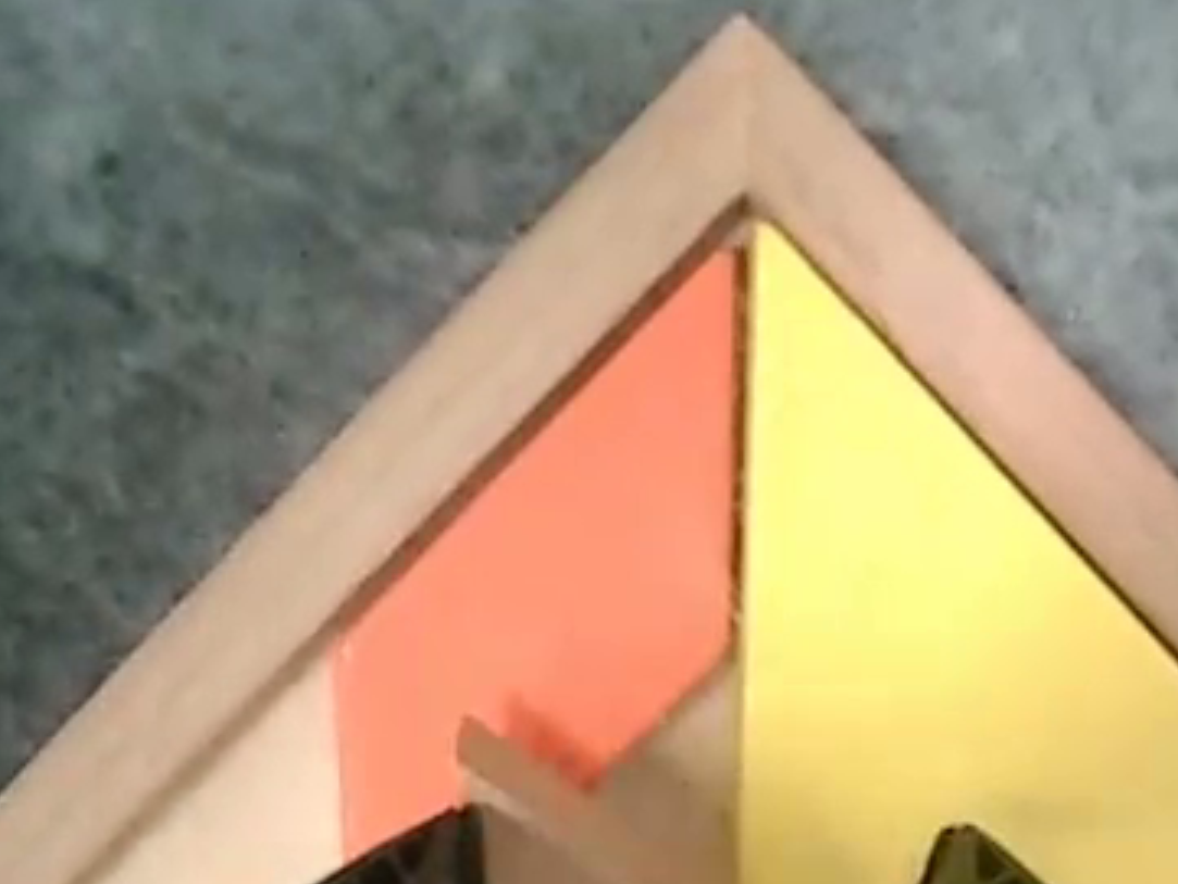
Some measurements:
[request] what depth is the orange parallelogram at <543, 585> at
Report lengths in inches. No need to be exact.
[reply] 5 in
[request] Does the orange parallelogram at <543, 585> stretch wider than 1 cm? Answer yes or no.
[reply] Yes
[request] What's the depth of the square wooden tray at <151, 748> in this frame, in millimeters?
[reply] 136 mm
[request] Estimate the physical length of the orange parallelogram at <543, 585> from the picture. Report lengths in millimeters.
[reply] 52 mm
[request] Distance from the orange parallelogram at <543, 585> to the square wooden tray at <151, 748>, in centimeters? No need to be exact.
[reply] 4 cm
